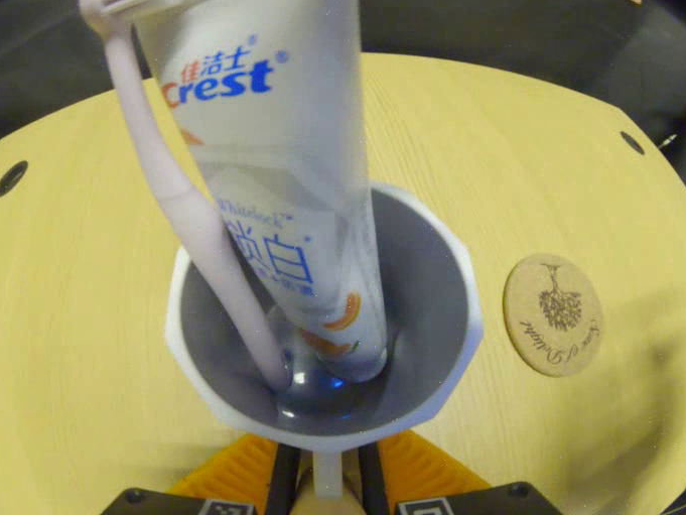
Check whether the distance from the camera to the spot at pixel (122, 307) exceeds 30 centimeters. -> nope
Check whether the distance from the camera to the spot at pixel (438, 445) exceeds 34 centimeters. -> nope
Check whether the distance from the camera to the spot at pixel (510, 294) exceeds 39 centimeters. -> nope
Check whether the distance from the camera to the spot at pixel (544, 77) exceeds 77 centimeters. -> nope
Check whether the distance from the camera to the spot at pixel (152, 288) exceeds 8.9 centimeters. -> yep
Check whether the distance from the camera to the spot at pixel (393, 165) exceeds 20 centimeters. -> yep
Give the 3D distance separating the spot at pixel (510, 294) and the spot at pixel (152, 288). -> about 23.2 centimeters
I want to know how far the spot at pixel (149, 313) is from the camera. -> about 17.0 centimeters
